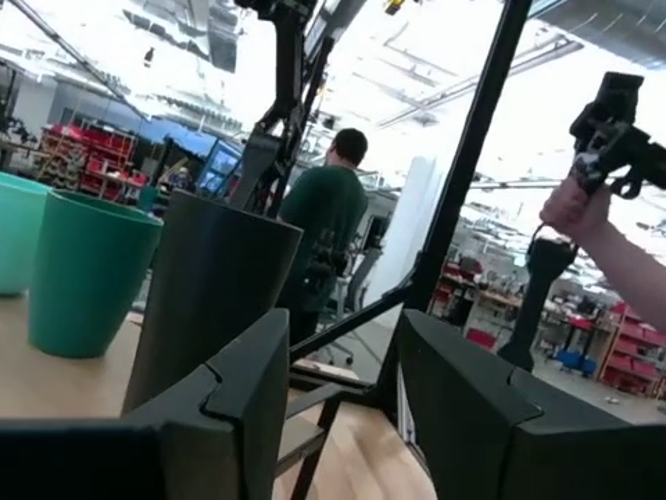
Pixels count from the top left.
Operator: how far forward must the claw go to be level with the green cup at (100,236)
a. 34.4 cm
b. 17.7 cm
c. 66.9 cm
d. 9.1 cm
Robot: b.
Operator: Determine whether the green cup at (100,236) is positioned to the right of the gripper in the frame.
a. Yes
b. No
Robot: b.
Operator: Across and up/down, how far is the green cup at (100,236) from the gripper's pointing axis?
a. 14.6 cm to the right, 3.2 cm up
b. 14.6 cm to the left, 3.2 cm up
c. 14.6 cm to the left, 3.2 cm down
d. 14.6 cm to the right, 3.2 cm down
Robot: c.
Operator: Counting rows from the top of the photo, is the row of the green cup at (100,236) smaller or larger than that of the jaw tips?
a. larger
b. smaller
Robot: b.
